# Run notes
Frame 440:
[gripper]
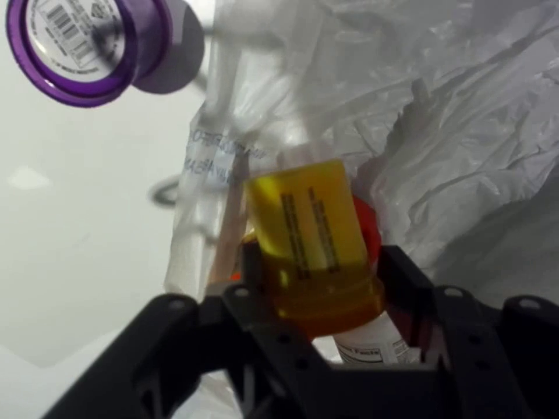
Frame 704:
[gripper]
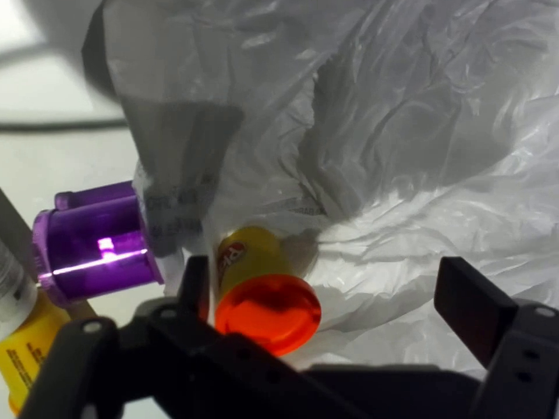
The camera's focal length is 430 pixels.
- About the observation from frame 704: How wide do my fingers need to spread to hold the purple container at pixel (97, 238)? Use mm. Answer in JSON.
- {"value_mm": 46}
